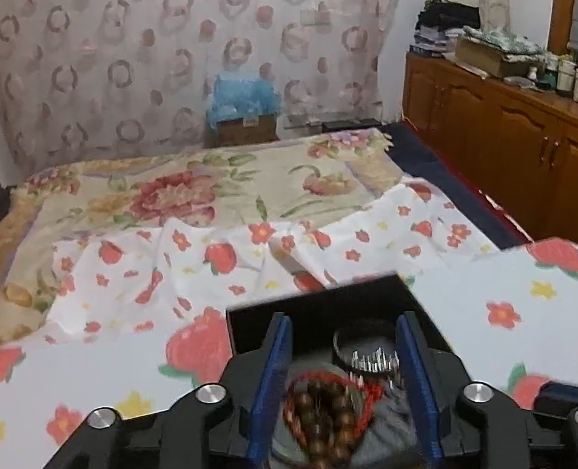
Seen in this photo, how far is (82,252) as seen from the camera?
0.809 m

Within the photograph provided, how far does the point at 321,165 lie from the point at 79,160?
1479mm

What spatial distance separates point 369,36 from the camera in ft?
6.080

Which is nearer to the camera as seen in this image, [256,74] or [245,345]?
[245,345]

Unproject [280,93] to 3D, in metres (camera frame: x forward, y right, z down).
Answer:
(1.972, -0.063, -0.782)

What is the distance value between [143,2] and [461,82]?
65.40 inches

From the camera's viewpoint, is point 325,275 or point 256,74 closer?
point 325,275

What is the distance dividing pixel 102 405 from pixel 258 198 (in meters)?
0.855

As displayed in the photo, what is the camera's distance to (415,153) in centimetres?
122.7

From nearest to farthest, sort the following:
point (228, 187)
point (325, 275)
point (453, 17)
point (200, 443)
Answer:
point (200, 443) < point (325, 275) < point (228, 187) < point (453, 17)

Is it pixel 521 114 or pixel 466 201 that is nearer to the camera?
pixel 466 201

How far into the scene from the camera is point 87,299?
67.0 cm

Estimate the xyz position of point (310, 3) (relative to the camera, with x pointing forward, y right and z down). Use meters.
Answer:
(1.714, 0.072, -1.229)

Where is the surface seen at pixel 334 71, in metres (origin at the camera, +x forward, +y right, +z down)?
(1.939, 0.233, -0.915)

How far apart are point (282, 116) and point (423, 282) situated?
185.5 centimetres

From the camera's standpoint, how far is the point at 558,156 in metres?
1.133

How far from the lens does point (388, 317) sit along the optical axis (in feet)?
0.924

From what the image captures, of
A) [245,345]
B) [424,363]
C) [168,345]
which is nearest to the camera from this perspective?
[424,363]

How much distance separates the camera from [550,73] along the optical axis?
133.2 centimetres

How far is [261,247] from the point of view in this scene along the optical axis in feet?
2.639

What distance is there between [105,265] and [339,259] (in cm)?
52.4

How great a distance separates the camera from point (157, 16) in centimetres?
157.3

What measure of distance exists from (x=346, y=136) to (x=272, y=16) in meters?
0.913
